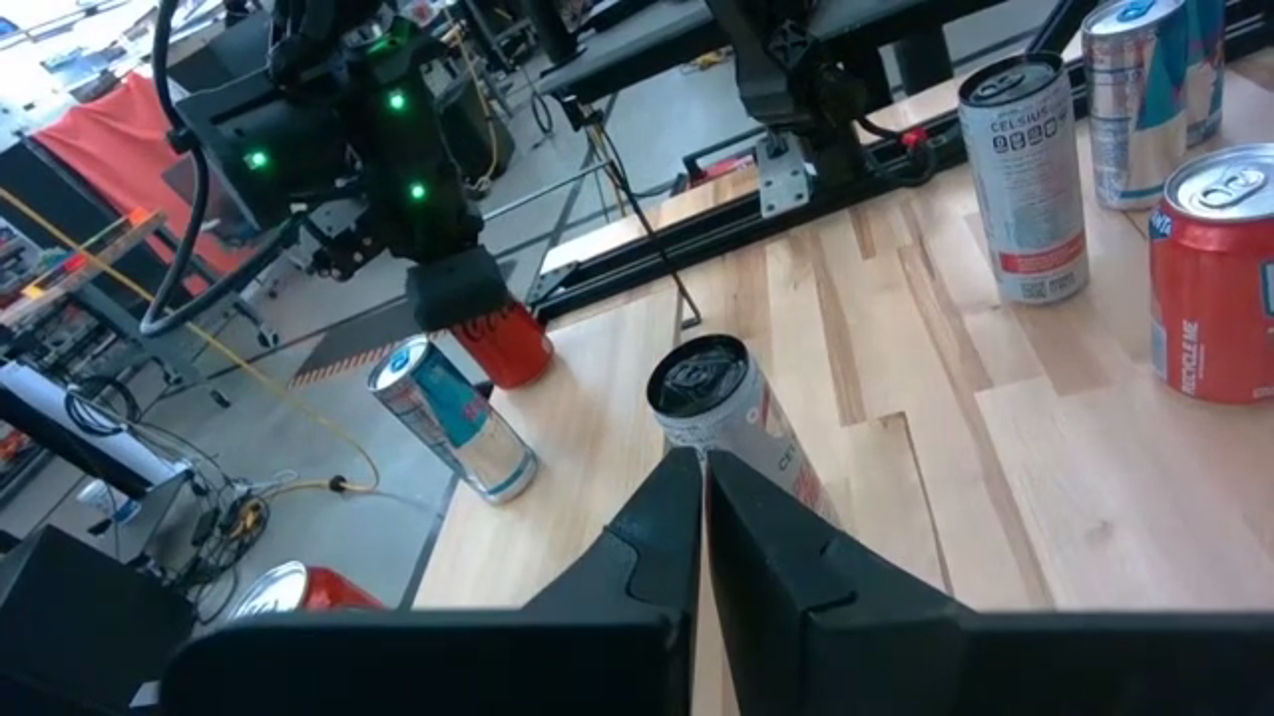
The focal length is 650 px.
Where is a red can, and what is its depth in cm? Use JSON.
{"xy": [1215, 215], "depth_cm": 28.1}
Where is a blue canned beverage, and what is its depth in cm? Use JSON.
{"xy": [1135, 28], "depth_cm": 39.5}
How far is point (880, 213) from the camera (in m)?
0.607
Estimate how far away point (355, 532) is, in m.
2.278
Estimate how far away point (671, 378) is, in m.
0.323
